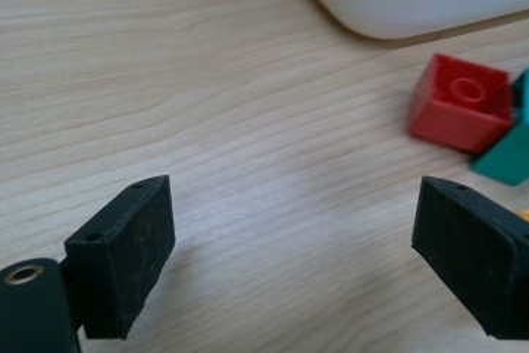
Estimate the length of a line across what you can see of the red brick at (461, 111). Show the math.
Physical size ≈ 3.7 cm
Opposite edges: (451, 148), (475, 63)
Size in pixels = √((475 − 451)² + (148 − 63)²) = 88 px
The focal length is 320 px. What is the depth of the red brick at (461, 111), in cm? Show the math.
Distance from the camera = focal length × physical size / size in pixels = 320 × 3.7 / 88 = 13.5 cm
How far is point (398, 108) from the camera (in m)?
0.150
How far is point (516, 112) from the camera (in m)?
0.115
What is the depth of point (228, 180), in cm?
12.4
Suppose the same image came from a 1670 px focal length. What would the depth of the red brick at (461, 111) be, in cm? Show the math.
Distance from the camera = focal length × physical size / size in pixels = 1670 × 3.7 / 88 = 70.2 cm
